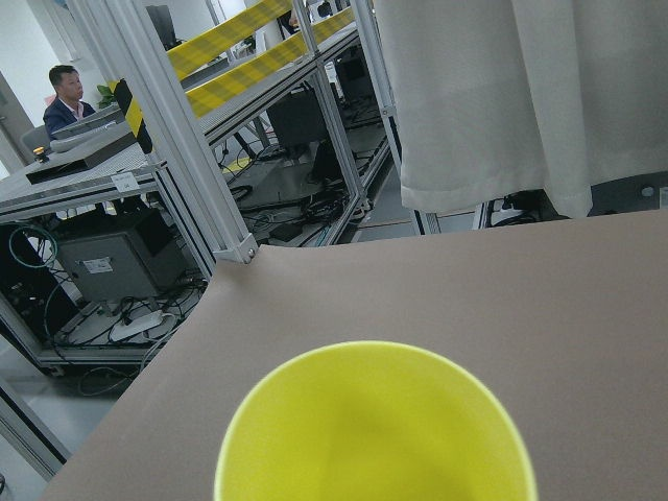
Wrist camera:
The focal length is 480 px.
Estimate the true distance between pixel (177, 124) and pixel (549, 90). -> The distance is about 65.5 cm.
distance camera pixel (177, 124) -> Depth: 43.7 cm.
Compute the depth of pixel (615, 270) in camera coordinates. -> 33.2 cm.
Which lies at a shorter distance from the camera: pixel (303, 41) or pixel (549, 90)? -> Pixel (549, 90) is nearer the lens.
What's the distance between pixel (492, 318) and pixel (303, 41)? -> ~221.3 cm
Need the closer of pixel (492, 318) and pixel (130, 189) to the camera. -> Pixel (492, 318) is closer.
